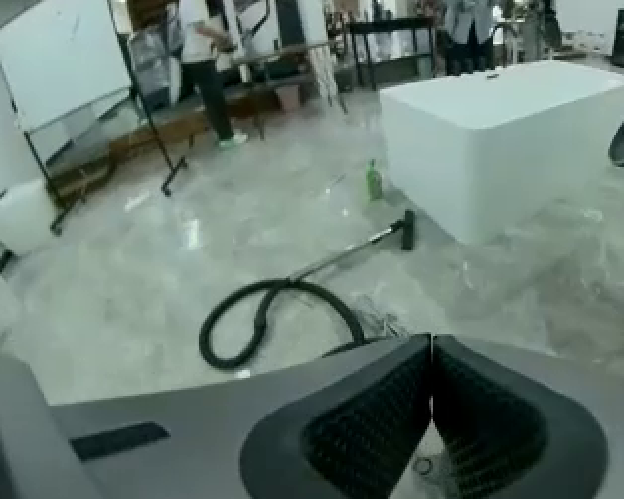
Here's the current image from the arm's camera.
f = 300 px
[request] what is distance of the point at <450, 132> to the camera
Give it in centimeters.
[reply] The point at <450, 132> sits about 93.0 cm away.
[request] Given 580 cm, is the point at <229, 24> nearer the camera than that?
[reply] yes
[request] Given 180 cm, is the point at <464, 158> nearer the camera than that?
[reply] yes
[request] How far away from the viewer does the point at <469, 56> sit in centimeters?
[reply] Around 160.3 cm.
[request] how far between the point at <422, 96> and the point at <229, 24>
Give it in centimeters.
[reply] I'd say 312.2 cm.
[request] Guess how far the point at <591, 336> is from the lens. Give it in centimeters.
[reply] I'd estimate 72.0 cm.
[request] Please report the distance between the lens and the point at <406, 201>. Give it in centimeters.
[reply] Roughly 156.1 cm from the viewpoint.
